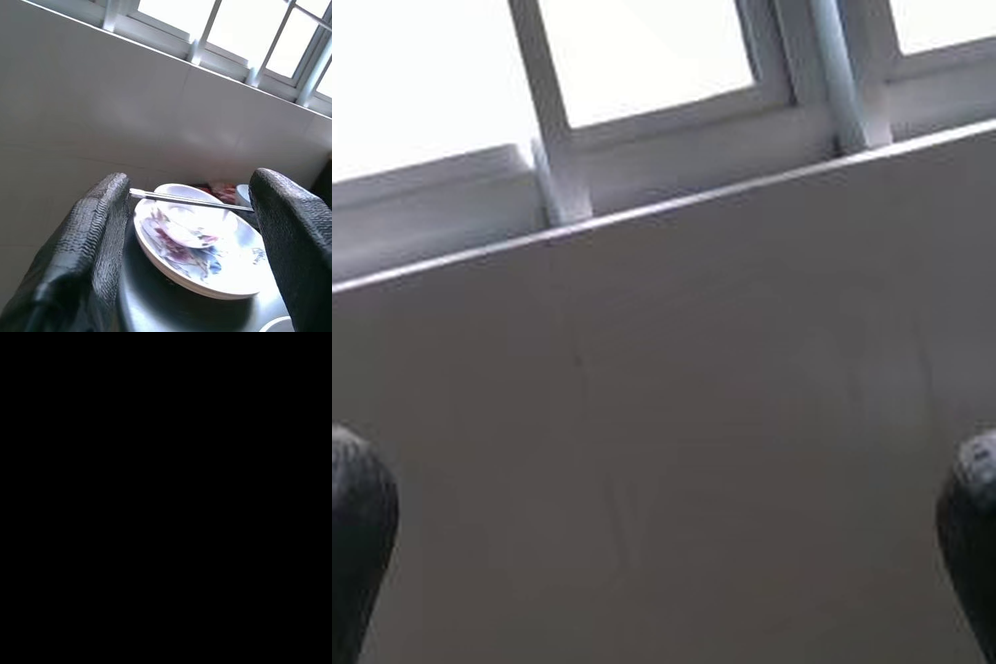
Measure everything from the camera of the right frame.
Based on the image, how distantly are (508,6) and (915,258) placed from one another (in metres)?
0.254

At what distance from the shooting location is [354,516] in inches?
3.58

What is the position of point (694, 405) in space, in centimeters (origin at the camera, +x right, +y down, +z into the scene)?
(1.5, 3.7, 54.5)

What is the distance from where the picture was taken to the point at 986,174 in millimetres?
603

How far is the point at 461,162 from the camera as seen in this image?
0.587 metres

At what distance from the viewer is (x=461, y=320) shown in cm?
50.4

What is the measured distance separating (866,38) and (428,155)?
269 millimetres

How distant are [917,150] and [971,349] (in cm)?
11.2

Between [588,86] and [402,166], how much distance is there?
0.121 m

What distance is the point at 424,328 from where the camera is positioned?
0.497 meters

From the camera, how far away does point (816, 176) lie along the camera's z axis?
567 mm

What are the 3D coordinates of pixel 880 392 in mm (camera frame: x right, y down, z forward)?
(114, 32, 583)

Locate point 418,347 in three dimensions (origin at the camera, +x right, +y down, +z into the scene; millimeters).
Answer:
(-114, 7, 497)

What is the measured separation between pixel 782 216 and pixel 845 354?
0.264 ft

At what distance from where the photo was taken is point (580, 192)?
59.1 centimetres

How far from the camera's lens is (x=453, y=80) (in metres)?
0.590

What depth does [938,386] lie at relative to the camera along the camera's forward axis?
23.47 inches

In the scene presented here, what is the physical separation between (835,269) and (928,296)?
5.8 centimetres
